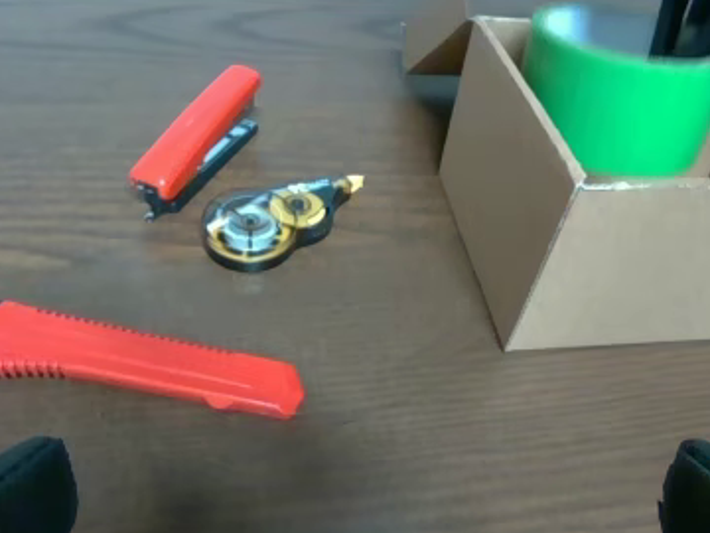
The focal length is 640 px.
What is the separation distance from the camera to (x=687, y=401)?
285 millimetres

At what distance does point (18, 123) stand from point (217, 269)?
16.9 cm

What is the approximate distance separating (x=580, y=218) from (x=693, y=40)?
0.398 ft

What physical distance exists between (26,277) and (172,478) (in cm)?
12.6

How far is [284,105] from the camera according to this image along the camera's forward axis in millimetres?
421

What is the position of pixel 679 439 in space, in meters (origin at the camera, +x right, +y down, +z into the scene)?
(0.138, 0.073, 0.271)

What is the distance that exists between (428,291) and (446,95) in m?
0.19

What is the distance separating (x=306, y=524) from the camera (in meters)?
0.23

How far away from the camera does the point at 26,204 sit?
328 mm

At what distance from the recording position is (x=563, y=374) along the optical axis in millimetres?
288

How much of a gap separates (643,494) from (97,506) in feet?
0.67

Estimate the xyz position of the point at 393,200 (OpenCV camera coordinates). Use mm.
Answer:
(22, -38, 362)

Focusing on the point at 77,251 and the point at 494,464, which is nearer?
the point at 494,464

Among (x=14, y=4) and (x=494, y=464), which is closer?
(x=494, y=464)

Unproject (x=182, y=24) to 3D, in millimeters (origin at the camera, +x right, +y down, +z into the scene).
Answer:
(-132, -185, 486)

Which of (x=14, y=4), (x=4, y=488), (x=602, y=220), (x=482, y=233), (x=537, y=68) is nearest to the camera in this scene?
(x=4, y=488)

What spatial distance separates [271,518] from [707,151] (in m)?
0.34

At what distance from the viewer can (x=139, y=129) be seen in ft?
1.26

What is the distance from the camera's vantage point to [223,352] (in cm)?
26.5

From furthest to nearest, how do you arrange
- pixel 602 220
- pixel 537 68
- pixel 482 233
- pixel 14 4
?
1. pixel 14 4
2. pixel 482 233
3. pixel 537 68
4. pixel 602 220

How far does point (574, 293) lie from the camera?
0.27 meters

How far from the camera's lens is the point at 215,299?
29.8 cm

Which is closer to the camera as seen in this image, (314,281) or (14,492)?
(14,492)
